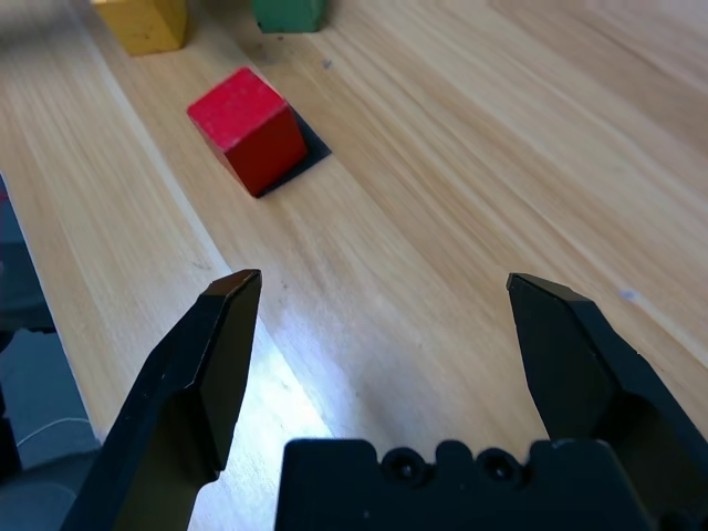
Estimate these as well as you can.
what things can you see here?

colored blocks, wooden table, black gripper, dark flat square

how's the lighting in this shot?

bright enough, with some glare on the table

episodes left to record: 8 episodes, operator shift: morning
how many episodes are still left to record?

there are 8 episodes left to record.

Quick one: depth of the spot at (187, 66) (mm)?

296

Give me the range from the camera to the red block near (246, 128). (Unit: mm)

210

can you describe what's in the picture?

an open black gripper is over a wooden tabletop with a few colored blocks on it, one of them sitting by a flat dark square.

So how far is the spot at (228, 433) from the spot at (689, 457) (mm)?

86

